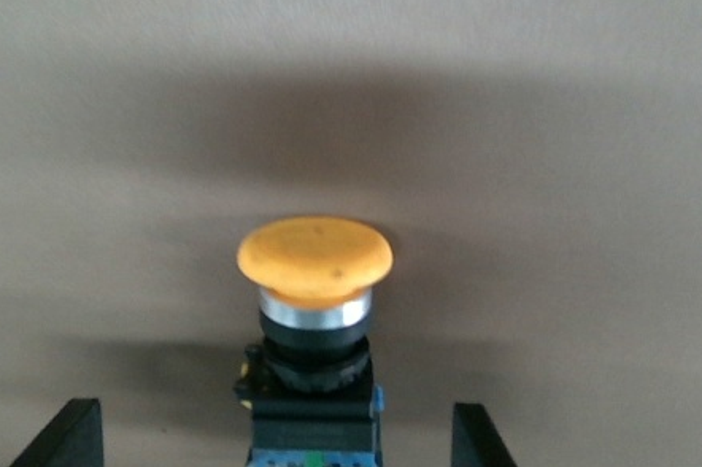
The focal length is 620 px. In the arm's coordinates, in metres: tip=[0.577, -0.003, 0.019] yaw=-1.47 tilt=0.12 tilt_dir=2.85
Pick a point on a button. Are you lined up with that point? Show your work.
Button: at (313, 361)
Going straight down, the gripper lands at: (282, 419)
Offset right in the image ≈ 0.009 m
Offset up in the image ≈ 0.019 m
Image right, in the arm's axes = (cos(yaw), sin(yaw)) = (cos(-1.47), sin(-1.47)) = (0.101, -0.995)
Image up, in the arm's axes = (-sin(yaw), cos(yaw)) = (0.995, 0.101)
Move = offset right · image right + offset up · image up = 0.009 · (0.101, -0.995) + 0.019 · (0.995, 0.101) = (0.020, -0.007) m
Goal = tip + move = (0.577, -0.003) + (0.020, -0.007) = (0.597, -0.010) m
Length of the move = √(0.020² + (-0.007)²) = 0.021 m
Lined up (within 0.02 m)? 0.021 ≥ 0.02, so no
